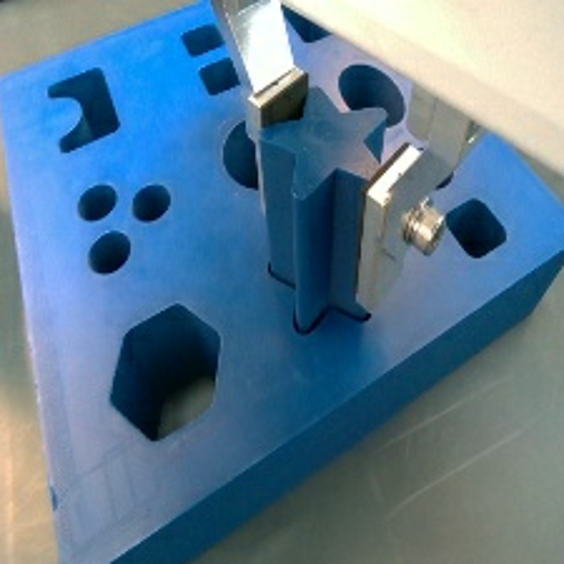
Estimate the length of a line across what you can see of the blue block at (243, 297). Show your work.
Physical span: about 23.3 cm
Edge pixels: (69, 54), (350, 445)
Span in pixels = sqrt((350 - 69)^2 + (445 - 54)^2) = 481 px
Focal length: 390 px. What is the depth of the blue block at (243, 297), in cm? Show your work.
Distance from the camera = focal length * physical span / span in pixels = 390 * 23.3 / 481 = 18.9 cm
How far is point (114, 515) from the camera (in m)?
0.127
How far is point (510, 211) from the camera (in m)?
0.178
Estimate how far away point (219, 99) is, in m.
0.213
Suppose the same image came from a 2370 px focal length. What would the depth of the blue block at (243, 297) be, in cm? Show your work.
Distance from the camera = focal length * physical span / span in pixels = 2370 * 23.3 / 481 = 114.8 cm
